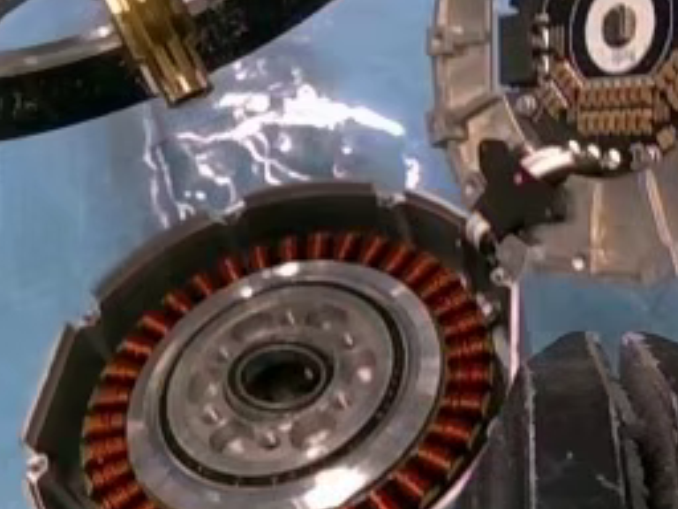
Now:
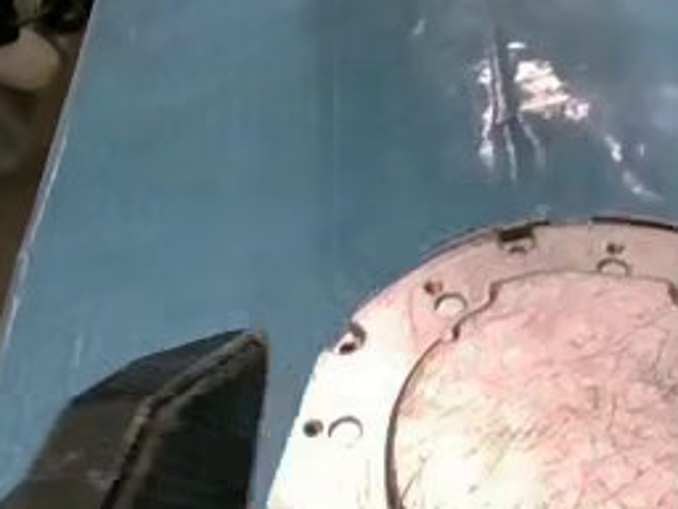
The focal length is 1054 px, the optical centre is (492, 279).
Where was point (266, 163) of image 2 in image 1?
out of view
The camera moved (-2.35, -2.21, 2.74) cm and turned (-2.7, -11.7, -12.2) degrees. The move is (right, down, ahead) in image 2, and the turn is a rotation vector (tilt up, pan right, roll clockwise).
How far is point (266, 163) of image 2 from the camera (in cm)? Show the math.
Match in image 1: out of view, so can't triangulate
Depth by eye ≈ 26.8 cm
